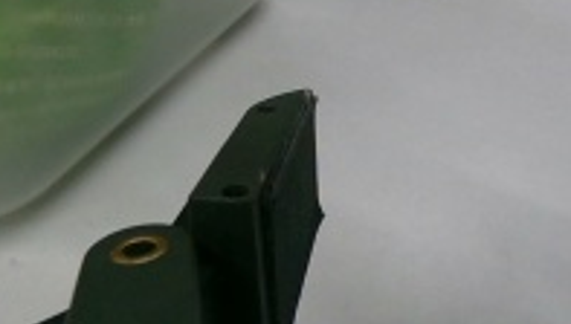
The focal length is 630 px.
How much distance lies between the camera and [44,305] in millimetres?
150

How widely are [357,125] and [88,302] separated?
12.0cm

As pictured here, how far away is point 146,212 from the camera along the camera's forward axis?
16.5cm

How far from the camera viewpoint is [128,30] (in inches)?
6.54

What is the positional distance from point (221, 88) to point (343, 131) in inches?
1.65

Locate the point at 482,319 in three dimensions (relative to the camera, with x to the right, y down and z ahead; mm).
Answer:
(42, 34, 132)

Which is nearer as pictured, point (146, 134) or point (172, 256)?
point (172, 256)

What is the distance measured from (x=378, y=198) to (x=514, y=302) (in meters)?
0.04

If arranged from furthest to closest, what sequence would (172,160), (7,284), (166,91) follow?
(166,91) → (172,160) → (7,284)

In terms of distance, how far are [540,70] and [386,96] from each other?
50 mm

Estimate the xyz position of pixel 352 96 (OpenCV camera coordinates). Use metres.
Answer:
(0.020, -0.019, 0.186)

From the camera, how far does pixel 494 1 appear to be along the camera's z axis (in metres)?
0.21

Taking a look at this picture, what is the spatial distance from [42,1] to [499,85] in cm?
12.2

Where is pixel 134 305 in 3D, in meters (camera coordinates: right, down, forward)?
(-0.014, 0.014, 0.066)

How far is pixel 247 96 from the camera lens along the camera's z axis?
191 mm

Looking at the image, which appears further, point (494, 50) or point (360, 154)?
point (494, 50)

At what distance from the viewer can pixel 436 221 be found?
15.1cm

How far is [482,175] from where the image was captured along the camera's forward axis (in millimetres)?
159

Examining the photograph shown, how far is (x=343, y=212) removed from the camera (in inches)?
6.17

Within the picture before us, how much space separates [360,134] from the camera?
0.17 metres

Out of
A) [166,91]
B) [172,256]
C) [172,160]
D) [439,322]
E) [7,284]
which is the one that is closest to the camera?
[172,256]

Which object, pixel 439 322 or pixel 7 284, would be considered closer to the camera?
pixel 439 322
